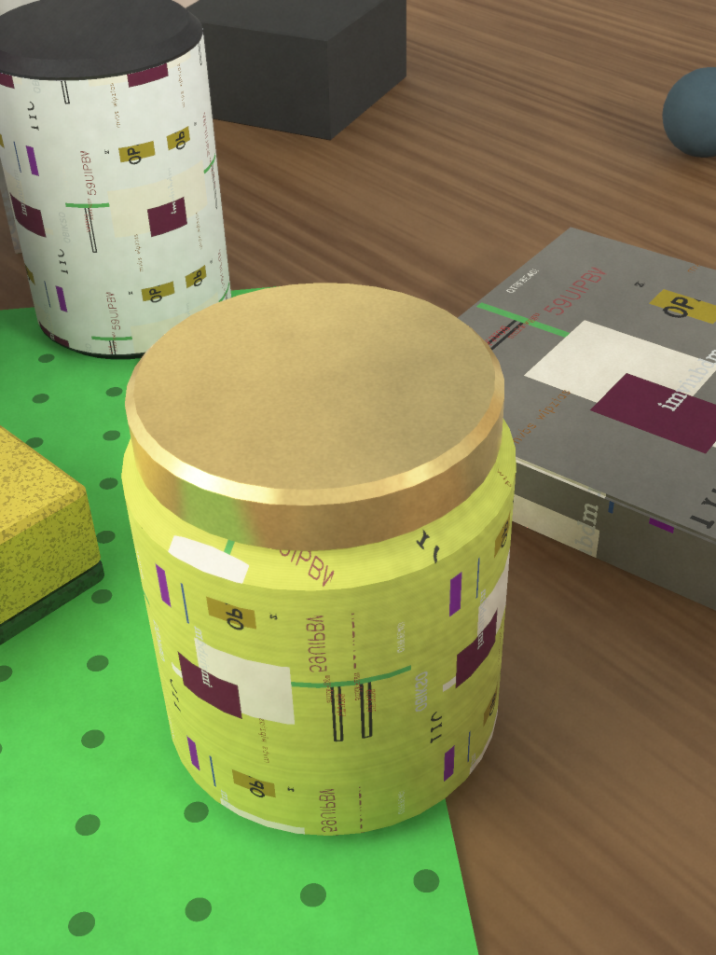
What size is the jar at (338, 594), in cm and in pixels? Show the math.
Real size ≈ 12.5 cm
Endpoints: (289, 284), (376, 829)
Apparent size = sqrt((376 - 289)^2 + (829 - 284)^2) = 552 px
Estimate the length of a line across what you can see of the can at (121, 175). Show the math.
Real size ≈ 7.1 cm
Endpoints: (7, 188), (217, 165)
Apparent size = sqrt((217 - 7)^2 + (188 - 165)^2) = 211 px
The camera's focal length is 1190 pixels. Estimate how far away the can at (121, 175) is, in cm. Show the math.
Depth = focal length * real size / apparent size = 1190 * 7.1 / 211 = 40.0 cm
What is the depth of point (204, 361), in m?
0.245
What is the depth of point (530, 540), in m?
0.357
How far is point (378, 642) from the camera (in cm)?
23.3
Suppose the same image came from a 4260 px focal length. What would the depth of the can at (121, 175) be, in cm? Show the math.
Depth = focal length * real size / apparent size = 4260 * 7.1 / 211 = 143.3 cm
